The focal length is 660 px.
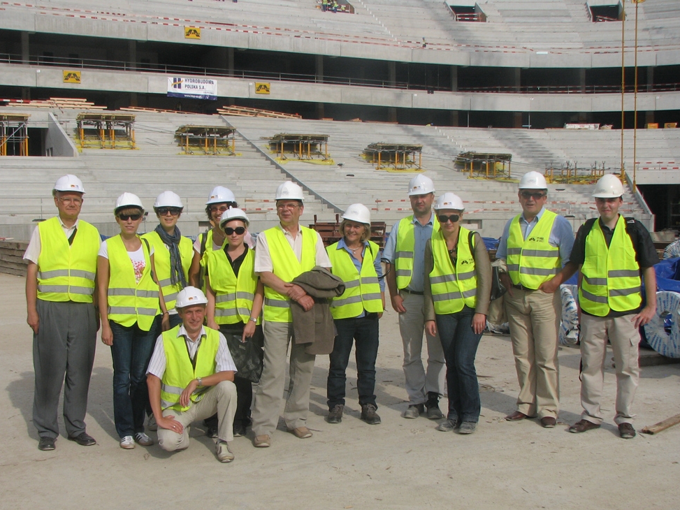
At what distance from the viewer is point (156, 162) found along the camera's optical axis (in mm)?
24967

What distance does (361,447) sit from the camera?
4809 millimetres

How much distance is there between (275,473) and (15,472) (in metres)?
1.70

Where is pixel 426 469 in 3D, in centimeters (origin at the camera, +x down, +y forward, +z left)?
(142, 434, -57)

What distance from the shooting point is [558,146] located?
3565 cm

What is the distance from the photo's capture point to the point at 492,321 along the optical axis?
5.40 metres

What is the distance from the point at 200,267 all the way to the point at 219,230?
1.09ft

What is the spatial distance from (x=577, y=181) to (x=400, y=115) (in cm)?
1321

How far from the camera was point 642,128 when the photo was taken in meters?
40.7

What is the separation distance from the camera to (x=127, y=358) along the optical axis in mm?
4887

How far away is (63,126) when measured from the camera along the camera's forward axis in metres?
26.8

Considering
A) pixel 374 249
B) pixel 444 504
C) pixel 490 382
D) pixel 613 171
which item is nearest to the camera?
pixel 444 504

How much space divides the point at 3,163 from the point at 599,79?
119 feet

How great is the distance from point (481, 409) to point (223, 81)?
3180 centimetres

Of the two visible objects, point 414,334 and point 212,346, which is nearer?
point 212,346

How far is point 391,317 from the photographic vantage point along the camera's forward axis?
10989 millimetres

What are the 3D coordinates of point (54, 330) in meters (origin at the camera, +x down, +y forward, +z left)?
(0.55, 4.78, 2.08)

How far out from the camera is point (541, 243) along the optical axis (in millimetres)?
5352

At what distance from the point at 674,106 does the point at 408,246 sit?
1538 inches

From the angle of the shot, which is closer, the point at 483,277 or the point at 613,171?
the point at 483,277

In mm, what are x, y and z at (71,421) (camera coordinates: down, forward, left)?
(1243, 4881, 2002)

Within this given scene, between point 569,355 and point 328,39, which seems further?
point 328,39

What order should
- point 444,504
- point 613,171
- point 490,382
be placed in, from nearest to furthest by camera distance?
1. point 444,504
2. point 490,382
3. point 613,171
